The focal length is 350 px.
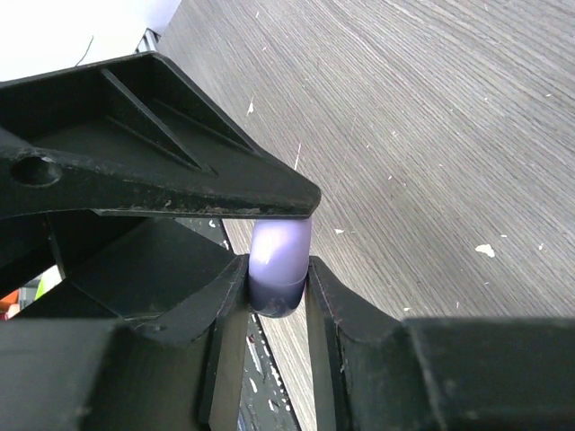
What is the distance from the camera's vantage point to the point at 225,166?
0.367 feet

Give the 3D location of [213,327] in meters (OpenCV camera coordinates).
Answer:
(-0.015, 0.023, 0.075)

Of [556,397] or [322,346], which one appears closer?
[556,397]

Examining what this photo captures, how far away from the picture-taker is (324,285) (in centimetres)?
10.6

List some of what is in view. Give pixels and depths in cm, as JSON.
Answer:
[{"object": "case", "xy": [279, 247], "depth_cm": 11.3}]

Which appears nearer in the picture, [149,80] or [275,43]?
[149,80]

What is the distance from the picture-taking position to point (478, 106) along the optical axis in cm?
22.6

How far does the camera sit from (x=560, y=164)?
0.192 m

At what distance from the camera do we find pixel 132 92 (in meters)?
0.121

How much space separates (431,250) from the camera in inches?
9.11

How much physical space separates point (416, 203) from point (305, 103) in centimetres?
15.2

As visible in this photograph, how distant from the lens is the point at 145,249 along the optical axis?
156 mm

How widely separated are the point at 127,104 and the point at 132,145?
1.3cm

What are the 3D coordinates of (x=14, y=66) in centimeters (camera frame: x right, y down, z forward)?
(-46.0, -26.2, 60.0)

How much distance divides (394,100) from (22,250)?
0.826 feet

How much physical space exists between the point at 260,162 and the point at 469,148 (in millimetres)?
169

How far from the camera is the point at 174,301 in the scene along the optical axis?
0.140 metres

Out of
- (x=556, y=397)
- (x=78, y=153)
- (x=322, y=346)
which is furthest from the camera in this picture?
(x=78, y=153)
